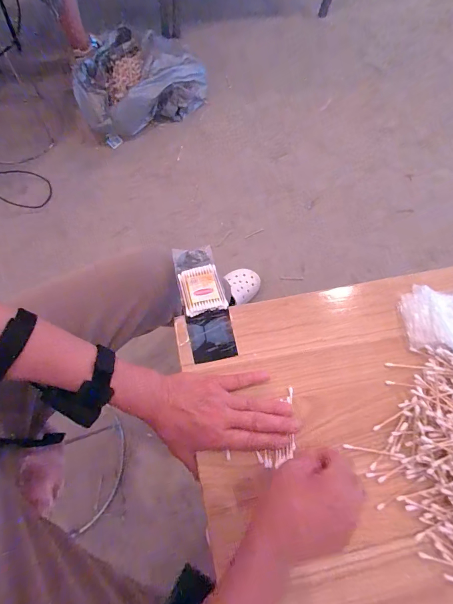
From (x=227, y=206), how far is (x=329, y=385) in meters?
0.808

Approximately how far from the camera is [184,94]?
111.7cm

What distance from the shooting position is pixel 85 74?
3.519ft

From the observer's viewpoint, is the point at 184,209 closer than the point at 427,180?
Yes

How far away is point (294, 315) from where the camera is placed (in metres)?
0.463

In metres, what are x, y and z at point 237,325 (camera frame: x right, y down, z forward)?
(0.011, 0.028, 0.447)

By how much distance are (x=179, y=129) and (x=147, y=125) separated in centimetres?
12.5

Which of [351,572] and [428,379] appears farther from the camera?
[428,379]

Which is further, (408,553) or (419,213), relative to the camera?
(419,213)

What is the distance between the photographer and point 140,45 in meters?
1.091

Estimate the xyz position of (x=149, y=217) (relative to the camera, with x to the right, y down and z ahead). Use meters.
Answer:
(-0.280, -0.306, 1.060)

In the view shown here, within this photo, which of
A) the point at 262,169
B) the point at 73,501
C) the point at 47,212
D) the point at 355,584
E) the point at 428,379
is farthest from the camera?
the point at 262,169

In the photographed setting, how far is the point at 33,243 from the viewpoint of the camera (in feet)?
3.200

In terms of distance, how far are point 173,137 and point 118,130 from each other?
20.7cm

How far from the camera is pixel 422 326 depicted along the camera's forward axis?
0.463 m

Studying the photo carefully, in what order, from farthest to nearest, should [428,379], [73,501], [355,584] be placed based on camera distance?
[73,501] → [428,379] → [355,584]

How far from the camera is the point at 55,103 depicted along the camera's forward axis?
1124 mm

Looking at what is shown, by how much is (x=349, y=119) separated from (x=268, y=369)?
1.292 meters

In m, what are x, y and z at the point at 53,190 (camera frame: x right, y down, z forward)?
(-0.617, -0.399, 1.017)

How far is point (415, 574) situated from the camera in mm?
399

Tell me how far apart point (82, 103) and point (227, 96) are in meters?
0.586

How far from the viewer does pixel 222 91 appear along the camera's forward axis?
1225mm

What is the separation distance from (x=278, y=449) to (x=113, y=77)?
1383 millimetres
